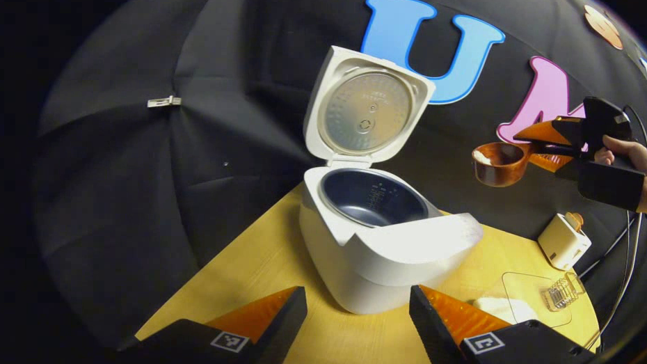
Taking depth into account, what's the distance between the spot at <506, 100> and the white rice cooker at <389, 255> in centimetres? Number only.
51.4
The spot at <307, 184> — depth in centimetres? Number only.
38.6
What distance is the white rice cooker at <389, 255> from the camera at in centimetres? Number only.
20.6
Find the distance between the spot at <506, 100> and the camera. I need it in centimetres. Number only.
37.0
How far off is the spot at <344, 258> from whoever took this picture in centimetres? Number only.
25.3
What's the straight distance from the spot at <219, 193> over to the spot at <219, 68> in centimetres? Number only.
45.8
